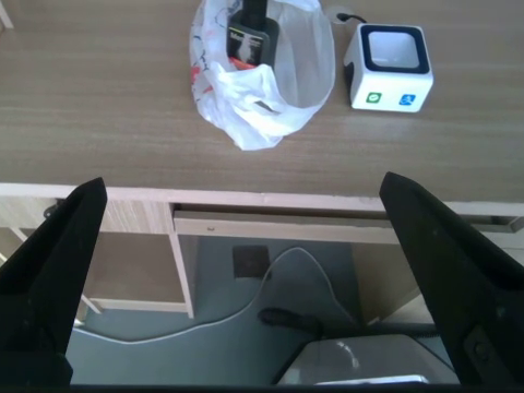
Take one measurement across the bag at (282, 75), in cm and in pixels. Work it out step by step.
Real size: about 19.7 cm
Opposite edges: (191, 75), (334, 75)
Size in pixels = 334 - 191 = 143 px
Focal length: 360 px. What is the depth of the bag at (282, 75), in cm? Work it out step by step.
Distance = focal length * real size / size in pixels = 360 * 19.7 / 143 = 49.6 cm
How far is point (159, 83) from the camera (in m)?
0.543
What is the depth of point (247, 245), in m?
1.181
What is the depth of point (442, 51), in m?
0.596
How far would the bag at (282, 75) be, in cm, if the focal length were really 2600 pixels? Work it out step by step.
Distance = focal length * real size / size in pixels = 2600 * 19.7 / 143 = 358.2 cm
